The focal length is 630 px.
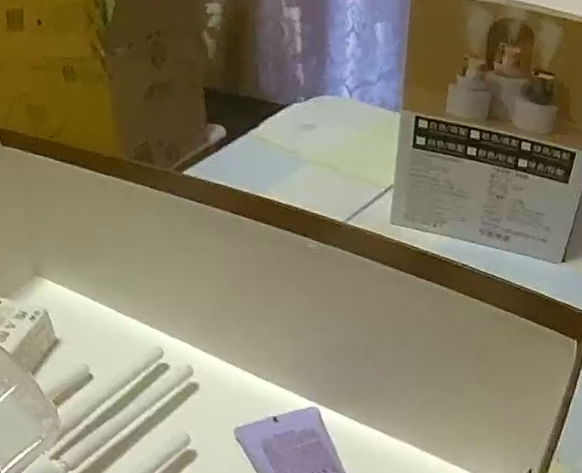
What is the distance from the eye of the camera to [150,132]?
3.810 feet

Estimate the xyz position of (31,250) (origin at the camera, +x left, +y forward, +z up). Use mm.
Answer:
(173, 407, -5)

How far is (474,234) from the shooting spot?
1.487 feet

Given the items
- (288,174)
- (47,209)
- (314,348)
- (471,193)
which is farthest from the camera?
(288,174)

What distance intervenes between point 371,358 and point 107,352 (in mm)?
163

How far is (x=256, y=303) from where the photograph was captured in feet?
1.022

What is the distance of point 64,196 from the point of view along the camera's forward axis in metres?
0.353

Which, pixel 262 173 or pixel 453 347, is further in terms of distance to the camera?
pixel 262 173

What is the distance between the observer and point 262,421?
1.043 feet

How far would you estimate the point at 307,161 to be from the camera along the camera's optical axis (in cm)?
54.7

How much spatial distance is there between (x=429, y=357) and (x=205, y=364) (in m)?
0.138

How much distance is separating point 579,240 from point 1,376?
1.396ft

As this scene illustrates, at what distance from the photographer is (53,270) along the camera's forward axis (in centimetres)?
40.5

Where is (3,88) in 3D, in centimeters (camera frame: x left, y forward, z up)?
(55.9, 116.3, 31.5)

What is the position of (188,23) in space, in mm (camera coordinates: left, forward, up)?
(189, 1176, 416)

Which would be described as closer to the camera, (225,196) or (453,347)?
(453,347)

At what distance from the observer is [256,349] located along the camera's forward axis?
332mm

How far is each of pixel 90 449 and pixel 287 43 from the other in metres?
1.519

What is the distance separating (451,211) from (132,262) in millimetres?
228

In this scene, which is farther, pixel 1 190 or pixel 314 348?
pixel 1 190

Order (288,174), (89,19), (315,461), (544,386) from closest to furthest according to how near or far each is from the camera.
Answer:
(544,386) → (315,461) → (288,174) → (89,19)

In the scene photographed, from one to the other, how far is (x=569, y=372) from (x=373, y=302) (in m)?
0.091

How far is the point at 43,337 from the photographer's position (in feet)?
1.160
